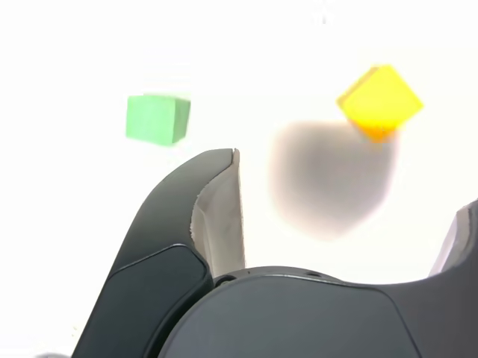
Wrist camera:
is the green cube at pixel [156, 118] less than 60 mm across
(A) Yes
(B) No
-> A
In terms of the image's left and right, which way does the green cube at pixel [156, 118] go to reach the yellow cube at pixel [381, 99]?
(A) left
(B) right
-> B
